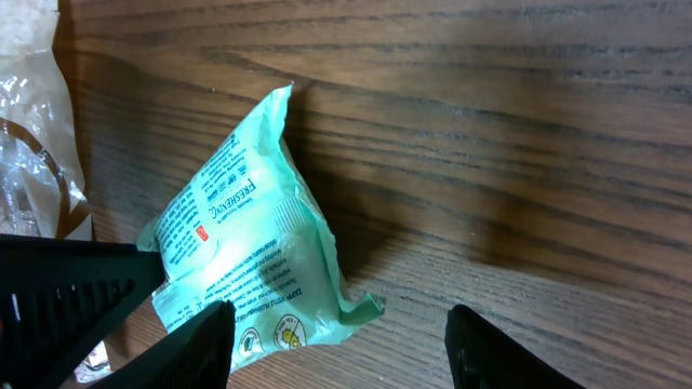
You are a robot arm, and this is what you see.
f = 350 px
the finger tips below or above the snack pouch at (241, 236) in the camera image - below
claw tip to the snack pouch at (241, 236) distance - 5 cm
